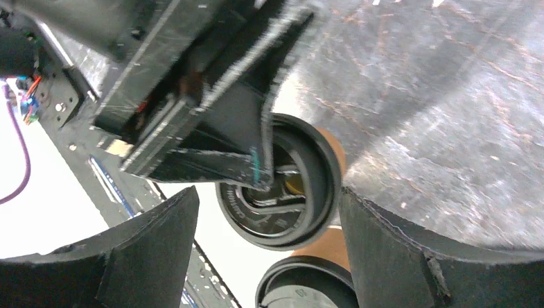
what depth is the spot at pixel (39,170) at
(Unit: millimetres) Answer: 453 millimetres
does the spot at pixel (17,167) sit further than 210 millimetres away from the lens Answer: Yes
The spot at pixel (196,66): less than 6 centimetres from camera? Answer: No
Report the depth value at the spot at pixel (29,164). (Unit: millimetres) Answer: 460 millimetres
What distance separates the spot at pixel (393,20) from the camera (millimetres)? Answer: 230 millimetres
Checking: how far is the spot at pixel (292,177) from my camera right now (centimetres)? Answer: 17.6 centimetres
